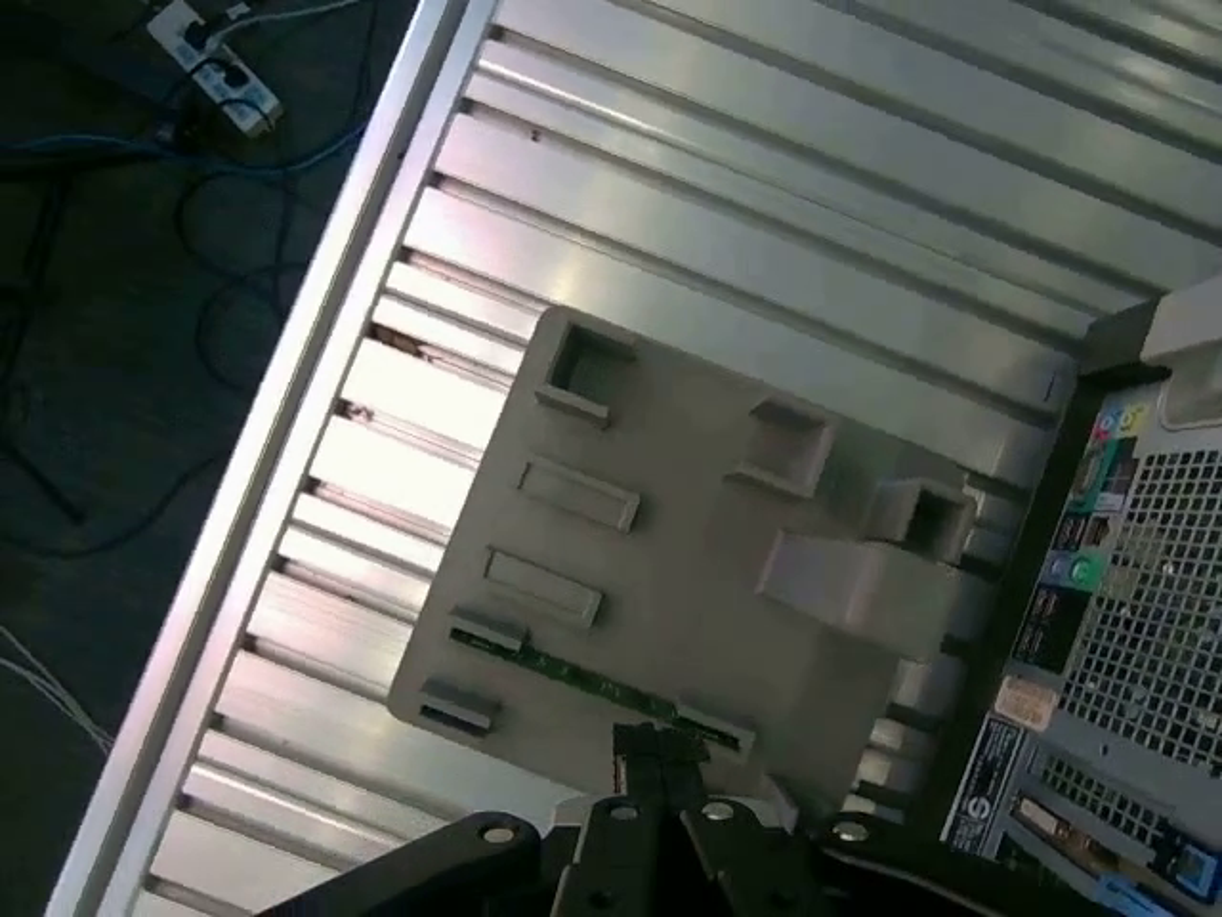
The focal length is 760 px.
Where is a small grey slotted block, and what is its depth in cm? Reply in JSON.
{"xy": [871, 591], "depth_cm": 21.8}
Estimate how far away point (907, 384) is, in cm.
36.5
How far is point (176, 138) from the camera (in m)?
1.135
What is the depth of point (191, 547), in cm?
116.2
